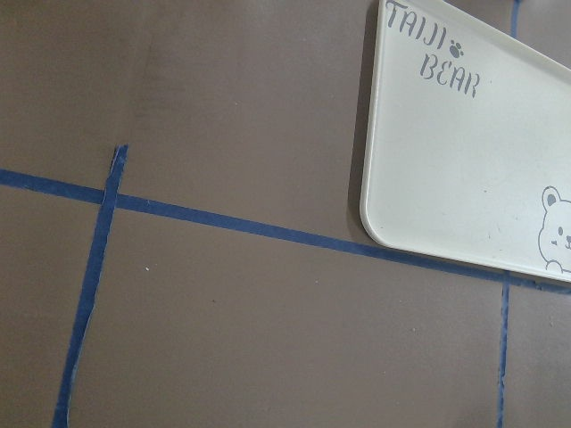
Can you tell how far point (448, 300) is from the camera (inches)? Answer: Approximately 16.0 inches.
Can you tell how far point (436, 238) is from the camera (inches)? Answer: Approximately 15.9 inches.
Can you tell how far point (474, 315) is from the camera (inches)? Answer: Approximately 16.5 inches.
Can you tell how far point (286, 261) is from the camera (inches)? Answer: Approximately 13.2 inches.
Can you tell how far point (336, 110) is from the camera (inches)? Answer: Approximately 14.6 inches.
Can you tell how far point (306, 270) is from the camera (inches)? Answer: Approximately 13.5 inches.
